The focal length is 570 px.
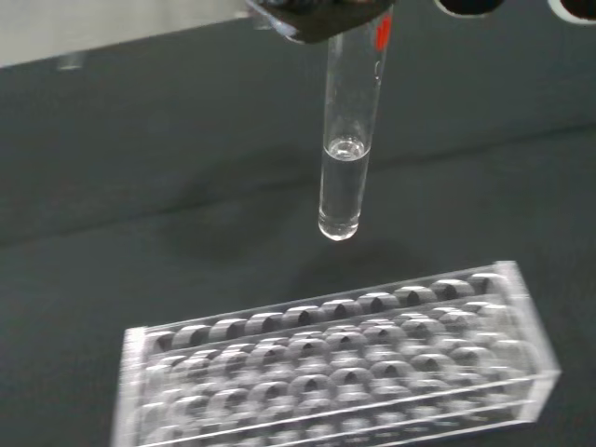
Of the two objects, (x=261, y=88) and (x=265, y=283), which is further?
(x=261, y=88)

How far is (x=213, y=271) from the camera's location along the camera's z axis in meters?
0.489

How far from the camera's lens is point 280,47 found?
2.305 feet

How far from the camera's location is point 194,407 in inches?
15.84

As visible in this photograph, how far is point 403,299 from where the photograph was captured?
43.8cm

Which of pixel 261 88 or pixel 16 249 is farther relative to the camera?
pixel 261 88

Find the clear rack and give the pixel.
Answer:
(334,368)

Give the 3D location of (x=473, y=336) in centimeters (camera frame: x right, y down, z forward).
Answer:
(12.5, 8.1, 41.3)

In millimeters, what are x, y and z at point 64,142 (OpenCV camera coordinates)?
(-260, -91, 632)

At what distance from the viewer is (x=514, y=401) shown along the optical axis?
0.371 metres

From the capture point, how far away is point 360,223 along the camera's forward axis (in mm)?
504

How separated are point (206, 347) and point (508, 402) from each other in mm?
211

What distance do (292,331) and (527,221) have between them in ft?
0.728

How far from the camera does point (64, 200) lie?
0.570 metres

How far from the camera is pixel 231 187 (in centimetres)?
55.3

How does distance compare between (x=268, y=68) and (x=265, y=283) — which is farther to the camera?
(x=268, y=68)

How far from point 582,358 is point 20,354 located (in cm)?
42.4

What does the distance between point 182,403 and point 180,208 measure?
0.673 feet
